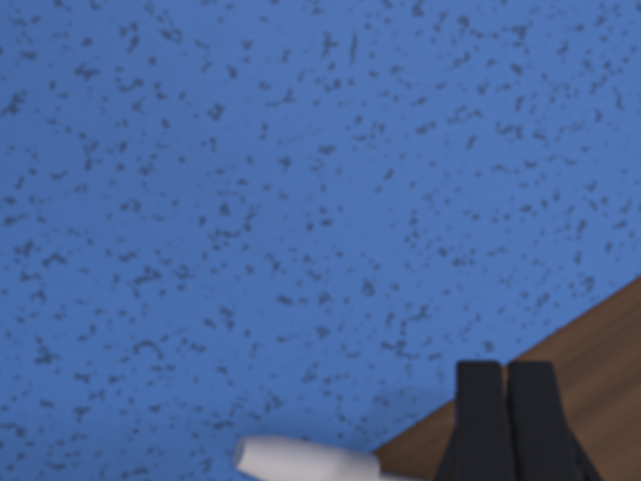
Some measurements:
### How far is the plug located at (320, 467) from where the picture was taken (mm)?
180 millimeters

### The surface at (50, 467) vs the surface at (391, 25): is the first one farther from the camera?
Yes

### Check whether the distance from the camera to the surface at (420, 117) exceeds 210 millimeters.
No

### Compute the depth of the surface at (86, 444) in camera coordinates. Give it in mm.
177 millimeters

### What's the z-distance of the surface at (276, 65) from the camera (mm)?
152 millimeters

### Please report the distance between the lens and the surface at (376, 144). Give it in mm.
161 millimeters

